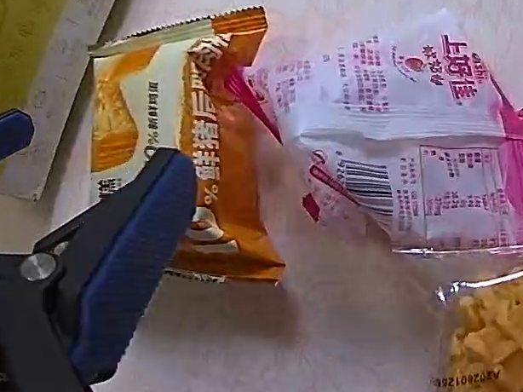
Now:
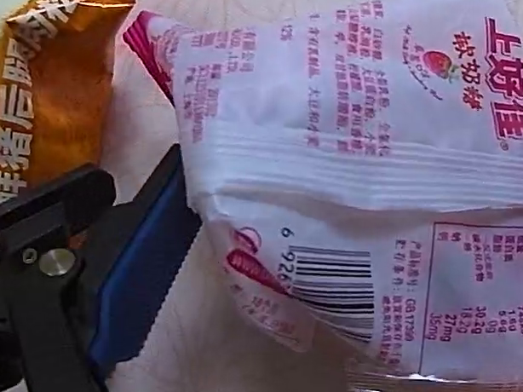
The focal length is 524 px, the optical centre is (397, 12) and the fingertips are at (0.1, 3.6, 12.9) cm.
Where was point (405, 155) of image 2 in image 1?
[399, 111]
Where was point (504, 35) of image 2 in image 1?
[455, 42]
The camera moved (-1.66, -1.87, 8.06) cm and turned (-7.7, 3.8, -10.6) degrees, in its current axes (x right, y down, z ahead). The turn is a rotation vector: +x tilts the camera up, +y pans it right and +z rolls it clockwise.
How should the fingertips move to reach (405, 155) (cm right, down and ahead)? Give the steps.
In image 1: (399, 111)
Lens distortion: small
Without the rotation = (399, 111) rotated by (7.7, -3.8, 10.6) degrees = (353, 36)
Disparity in y = 36 − 155 = -119 px
Pixels from centre = 36 − 12 = 24 px
Depth = (focal length × move down − pixels from centre × move ahead) / disparity = (524 × (-1.87) − 24 × 8.06) / (-119) = (-979.88 − 193.44) / (-119) = -1173.32 / (-119) = 9.9 cm
Right of the camera = (x − centre x) × depth / focal length = (405 − 397) × 9.9 / 524 = 0.2 cm
Down from the camera = (y − centre y) × depth / focal length = (155 − 12) × 9.9 / 524 = 2.7 cm
Offset = (right, down, depth) − fingertips = (0.2, 2.7, 9.9) − (0.1, 3.6, 12.9) = (0.1, -0.9, -3.0) cm
Would the fingertips close on that exact spot? maybe
